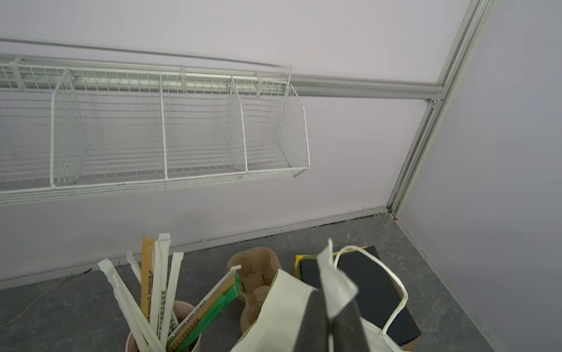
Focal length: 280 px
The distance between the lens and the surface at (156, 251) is 46 cm.
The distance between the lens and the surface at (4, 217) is 58 cm.
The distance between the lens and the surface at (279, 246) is 74 cm.
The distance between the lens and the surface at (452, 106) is 69 cm.
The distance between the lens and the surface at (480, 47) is 60 cm.
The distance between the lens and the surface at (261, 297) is 58 cm.
